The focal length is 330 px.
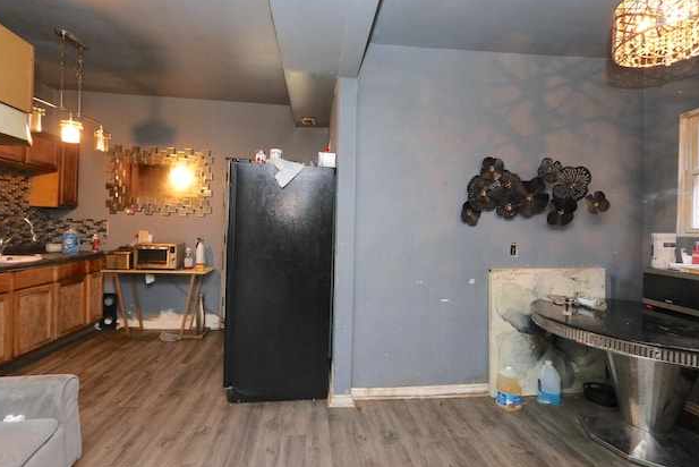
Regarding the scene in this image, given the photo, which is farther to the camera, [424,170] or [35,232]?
[35,232]

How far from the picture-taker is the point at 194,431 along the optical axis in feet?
6.79

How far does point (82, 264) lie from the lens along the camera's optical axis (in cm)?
349

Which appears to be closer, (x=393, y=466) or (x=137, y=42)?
(x=393, y=466)

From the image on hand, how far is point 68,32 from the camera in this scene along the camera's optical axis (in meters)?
2.59

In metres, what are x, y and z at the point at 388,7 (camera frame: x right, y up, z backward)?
(0.25, 1.46, -2.10)

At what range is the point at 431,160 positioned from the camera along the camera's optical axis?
260 centimetres

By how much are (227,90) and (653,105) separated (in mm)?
4079

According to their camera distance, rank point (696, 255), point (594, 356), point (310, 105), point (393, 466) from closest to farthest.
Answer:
point (393, 466) < point (696, 255) < point (594, 356) < point (310, 105)

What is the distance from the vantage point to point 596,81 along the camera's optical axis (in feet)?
9.00

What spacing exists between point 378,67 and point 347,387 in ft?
8.08

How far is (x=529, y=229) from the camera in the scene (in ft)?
8.82

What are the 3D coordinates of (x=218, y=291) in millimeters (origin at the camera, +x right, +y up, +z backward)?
(-1643, -729, -4088)

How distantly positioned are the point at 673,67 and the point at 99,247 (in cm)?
587

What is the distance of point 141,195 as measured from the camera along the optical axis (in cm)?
398

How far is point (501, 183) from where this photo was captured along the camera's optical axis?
2602 mm

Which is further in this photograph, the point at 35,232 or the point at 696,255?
the point at 35,232

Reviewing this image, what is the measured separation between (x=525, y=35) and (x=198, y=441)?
351cm

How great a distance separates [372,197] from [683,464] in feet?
7.76

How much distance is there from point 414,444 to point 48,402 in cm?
191

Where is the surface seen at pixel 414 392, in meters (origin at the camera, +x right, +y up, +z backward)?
(0.50, -1.24, -2.56)

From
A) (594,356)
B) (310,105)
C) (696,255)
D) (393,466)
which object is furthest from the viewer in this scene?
(310,105)

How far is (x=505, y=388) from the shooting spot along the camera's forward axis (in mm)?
2466
